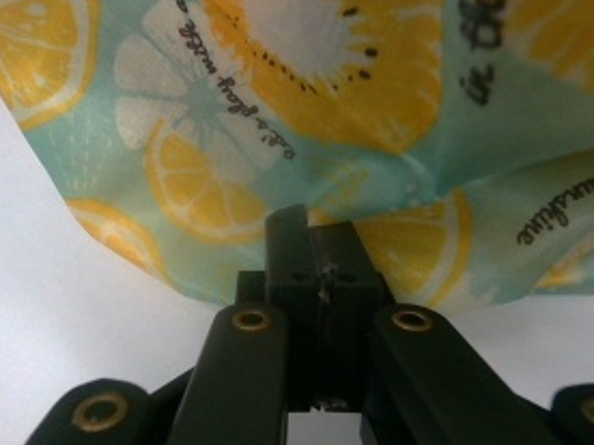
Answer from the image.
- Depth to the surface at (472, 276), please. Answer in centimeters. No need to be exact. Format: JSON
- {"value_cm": 10}
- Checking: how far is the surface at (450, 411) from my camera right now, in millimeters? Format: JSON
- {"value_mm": 56}
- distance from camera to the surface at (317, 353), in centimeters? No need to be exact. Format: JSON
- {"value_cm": 8}
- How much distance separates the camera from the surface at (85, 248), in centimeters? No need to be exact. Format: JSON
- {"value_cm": 13}
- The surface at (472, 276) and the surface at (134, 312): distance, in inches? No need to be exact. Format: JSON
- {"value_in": 3}
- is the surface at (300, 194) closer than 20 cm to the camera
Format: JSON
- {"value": true}
